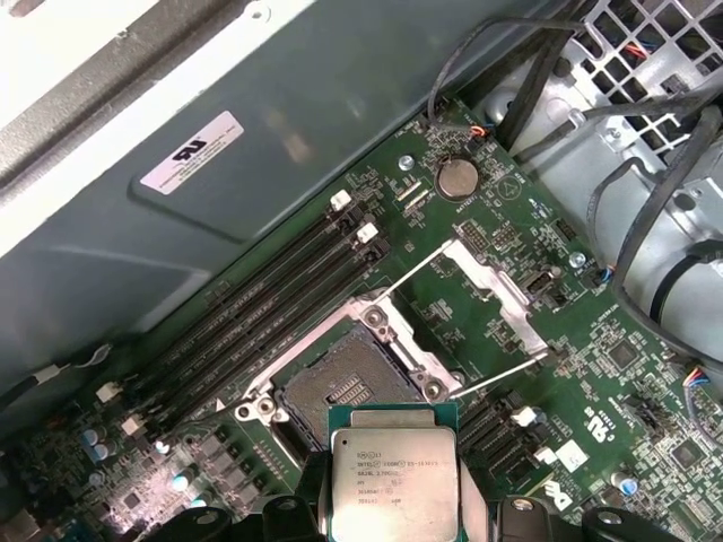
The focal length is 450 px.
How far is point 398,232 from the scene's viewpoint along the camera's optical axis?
231 mm

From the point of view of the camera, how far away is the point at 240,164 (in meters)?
0.149

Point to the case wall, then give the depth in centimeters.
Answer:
(340, 125), 18.3 centimeters

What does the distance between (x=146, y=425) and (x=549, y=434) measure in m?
0.202

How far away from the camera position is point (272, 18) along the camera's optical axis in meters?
0.084

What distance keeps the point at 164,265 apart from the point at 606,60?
0.229 m

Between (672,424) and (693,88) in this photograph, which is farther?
(672,424)

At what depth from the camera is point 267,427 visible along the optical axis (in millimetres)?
223

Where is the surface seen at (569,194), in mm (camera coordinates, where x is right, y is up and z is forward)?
(115, 45, 243)

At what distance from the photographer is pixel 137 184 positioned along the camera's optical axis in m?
0.117

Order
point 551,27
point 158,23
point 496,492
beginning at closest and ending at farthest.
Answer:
point 158,23, point 496,492, point 551,27

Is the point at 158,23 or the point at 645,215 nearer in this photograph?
the point at 158,23

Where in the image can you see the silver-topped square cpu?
(394, 480)

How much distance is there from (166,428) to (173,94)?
0.193m

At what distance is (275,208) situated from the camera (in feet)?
0.702

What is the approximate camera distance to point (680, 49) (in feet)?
0.604

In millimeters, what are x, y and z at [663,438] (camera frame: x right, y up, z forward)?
(153, -81, 223)

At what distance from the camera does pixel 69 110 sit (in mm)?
83

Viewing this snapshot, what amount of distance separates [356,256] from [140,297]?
10.1 centimetres
